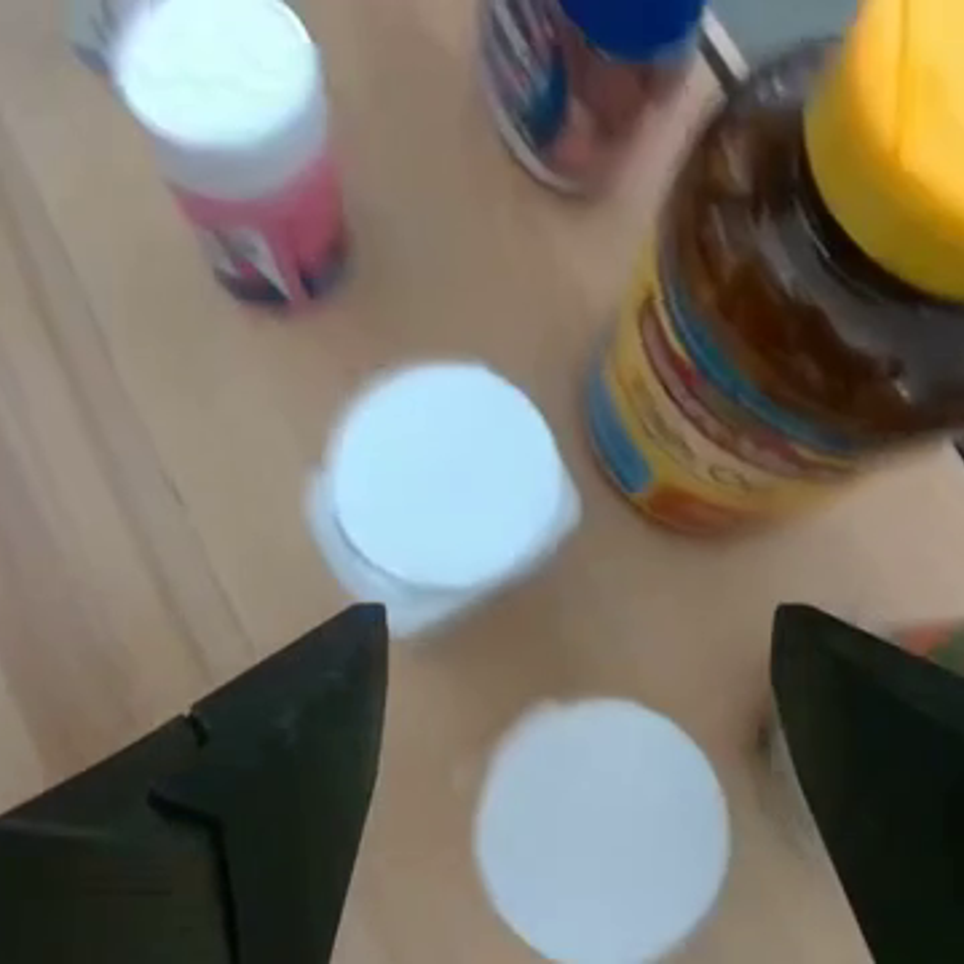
<question>Advance the TCP 10 millimeters along its approach direction: would it remain short of the white cap? Yes or no?</question>
<answer>yes</answer>
<question>Are the gripper fingertips closer than 120 millimeters to the amber bottle? Yes or no?</question>
<answer>yes</answer>
<question>how far to strafe and how far to raise or lower to aim at the white cap
Give it in mm.</question>
<answer>right 6 / down 54</answer>
